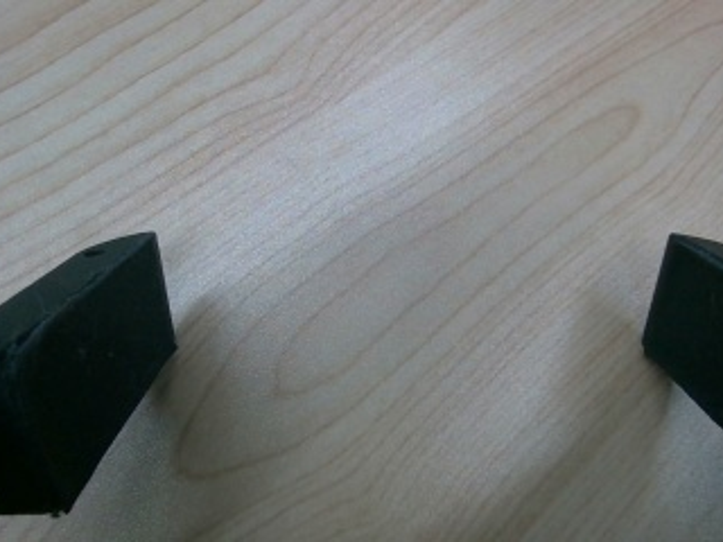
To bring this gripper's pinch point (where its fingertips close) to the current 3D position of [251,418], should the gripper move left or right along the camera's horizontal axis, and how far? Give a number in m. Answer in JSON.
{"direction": "left", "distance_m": 0.028}

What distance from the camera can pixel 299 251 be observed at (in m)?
0.103

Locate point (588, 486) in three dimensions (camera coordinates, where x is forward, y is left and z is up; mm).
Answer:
(85, -40, -38)

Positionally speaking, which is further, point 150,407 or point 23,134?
point 23,134

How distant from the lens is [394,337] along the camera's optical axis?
0.314 ft

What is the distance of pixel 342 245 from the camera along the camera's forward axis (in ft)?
0.339

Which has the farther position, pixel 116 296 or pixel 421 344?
pixel 421 344

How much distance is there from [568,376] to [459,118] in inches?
2.46

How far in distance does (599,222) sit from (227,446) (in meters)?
0.088

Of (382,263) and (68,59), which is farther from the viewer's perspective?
(68,59)

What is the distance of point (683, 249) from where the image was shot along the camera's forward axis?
74mm

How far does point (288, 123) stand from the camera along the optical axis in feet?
0.377

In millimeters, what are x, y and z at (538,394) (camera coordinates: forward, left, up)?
(91, -33, -23)

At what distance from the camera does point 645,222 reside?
0.104m

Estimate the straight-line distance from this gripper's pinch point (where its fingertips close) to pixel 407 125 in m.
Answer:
0.030

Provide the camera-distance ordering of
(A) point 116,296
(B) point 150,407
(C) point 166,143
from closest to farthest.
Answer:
1. (A) point 116,296
2. (B) point 150,407
3. (C) point 166,143

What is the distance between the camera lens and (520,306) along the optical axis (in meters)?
0.098

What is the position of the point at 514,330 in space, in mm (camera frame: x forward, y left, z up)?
(96, -30, -12)

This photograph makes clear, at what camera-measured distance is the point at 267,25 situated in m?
0.126

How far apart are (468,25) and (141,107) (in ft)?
0.276

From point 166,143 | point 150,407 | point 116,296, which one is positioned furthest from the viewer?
point 166,143

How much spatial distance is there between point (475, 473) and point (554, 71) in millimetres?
96

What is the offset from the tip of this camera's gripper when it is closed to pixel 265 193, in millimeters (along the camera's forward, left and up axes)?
(1, 29, 13)

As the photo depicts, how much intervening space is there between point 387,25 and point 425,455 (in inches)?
4.08

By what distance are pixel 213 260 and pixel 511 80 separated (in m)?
0.083

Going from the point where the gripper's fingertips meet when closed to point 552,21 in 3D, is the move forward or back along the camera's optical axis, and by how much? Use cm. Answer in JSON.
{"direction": "forward", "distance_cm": 1.8}

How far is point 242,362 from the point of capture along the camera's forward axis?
95 mm
